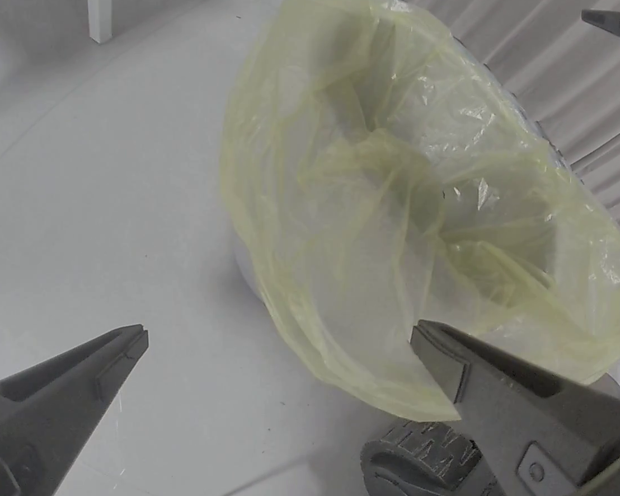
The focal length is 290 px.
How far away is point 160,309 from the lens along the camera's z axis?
0.264 m

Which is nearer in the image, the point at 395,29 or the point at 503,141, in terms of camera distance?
the point at 395,29

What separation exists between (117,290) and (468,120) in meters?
0.368

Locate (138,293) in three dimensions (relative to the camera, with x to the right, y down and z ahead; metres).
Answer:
(-0.165, 0.051, 0.257)

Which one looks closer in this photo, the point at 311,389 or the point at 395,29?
the point at 395,29

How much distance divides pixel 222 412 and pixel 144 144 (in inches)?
12.16

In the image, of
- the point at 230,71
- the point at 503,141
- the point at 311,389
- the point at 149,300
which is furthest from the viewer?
the point at 230,71

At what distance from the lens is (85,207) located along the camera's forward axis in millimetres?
246

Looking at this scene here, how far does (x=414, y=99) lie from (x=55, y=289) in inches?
14.96

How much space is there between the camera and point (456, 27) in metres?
0.927

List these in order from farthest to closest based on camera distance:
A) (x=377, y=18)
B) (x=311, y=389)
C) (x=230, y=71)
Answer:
(x=230, y=71) > (x=311, y=389) > (x=377, y=18)

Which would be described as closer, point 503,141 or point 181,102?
point 503,141

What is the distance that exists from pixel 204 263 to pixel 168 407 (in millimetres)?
150

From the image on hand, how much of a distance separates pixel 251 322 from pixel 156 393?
4.68 inches

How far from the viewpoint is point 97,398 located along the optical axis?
64 millimetres

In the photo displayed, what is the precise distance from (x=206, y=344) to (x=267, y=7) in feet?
2.159

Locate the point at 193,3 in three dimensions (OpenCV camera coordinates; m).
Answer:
(-0.214, -0.459, 0.394)

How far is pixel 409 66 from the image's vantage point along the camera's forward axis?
212 millimetres

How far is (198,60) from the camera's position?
14.35 inches

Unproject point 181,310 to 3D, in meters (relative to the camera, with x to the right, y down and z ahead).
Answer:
(-0.126, 0.067, 0.274)

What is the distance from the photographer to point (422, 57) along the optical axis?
0.679 feet

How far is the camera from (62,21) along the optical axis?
25.6 cm

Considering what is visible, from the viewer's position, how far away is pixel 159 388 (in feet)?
0.796
